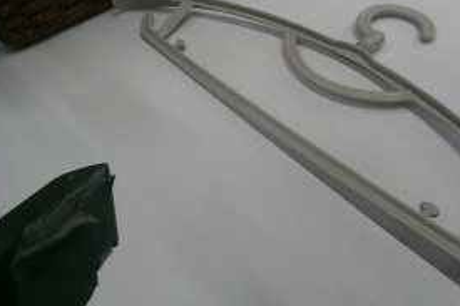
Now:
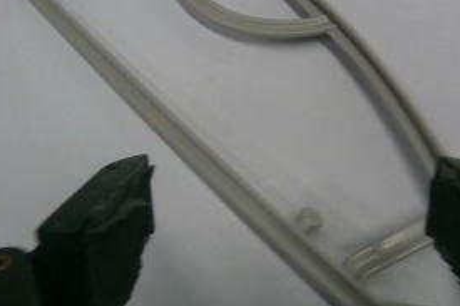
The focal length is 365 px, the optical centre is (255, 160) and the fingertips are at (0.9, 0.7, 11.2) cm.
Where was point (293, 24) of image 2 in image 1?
[387, 93]
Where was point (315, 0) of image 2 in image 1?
[400, 80]
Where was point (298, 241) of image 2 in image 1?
[425, 223]
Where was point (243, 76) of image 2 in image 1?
[353, 125]
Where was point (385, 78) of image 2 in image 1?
out of view
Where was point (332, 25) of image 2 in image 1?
[415, 96]
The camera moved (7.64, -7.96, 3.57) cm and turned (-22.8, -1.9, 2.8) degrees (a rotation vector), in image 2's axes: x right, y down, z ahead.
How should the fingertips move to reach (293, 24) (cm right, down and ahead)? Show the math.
Match in image 1: (387, 93)
Lens distortion: small
With the camera's turn undone = (387, 93) rotated by (22.8, 1.9, -2.8) degrees = (418, -90)
Disparity in x = 418 - 293 = 125 px
Pixels from centre = 418 - 255 = 163 px
Depth = (focal length * move right - pixels from centre * move ahead) / disparity = (365 * 7.64 - 163 * 3.57) / 125 = (2788.6 - 581.91) / 125 = 2206.69 / 125 = 17.7 cm
Right of the camera = (x - centre x) * depth / focal length = (293 - 255) * 17.7 / 365 = 1.8 cm
Down from the camera = (y - centre y) * depth / focal length = (24 - 160) * 17.7 / 365 = -6.6 cm
From the fingertips = (right, down, depth) - fingertips = (1.8, -6.6, 17.7) - (0.9, 0.7, 11.2) = (0.9, -7.3, 6.5) cm
Between the fingers? no
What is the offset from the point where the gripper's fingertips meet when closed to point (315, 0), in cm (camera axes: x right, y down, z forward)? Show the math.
Match in image 1: (400, 80)
Lens distortion: small
With the camera's turn undone = (400, 80) rotated by (22.8, 1.9, -2.8) degrees = (436, -110)
Disparity in x = 436 - 315 = 121 px
Pixels from centre = 436 - 255 = 181 px
Depth = (focal length * move right - pixels from centre * move ahead) / disparity = (365 * 7.64 - 181 * 3.57) / 121 = (2788.6 - 646.17) / 121 = 2142.43 / 121 = 17.7 cm
Right of the camera = (x - centre x) * depth / focal length = (315 - 255) * 17.7 / 365 = 2.9 cm
Down from the camera = (y - centre y) * depth / focal length = (0 - 160) * 17.7 / 365 = -7.8 cm
From the fingertips = (right, down, depth) - fingertips = (2.9, -7.8, 17.7) - (0.9, 0.7, 11.2) = (2.0, -8.5, 6.5) cm
Between the fingers? no
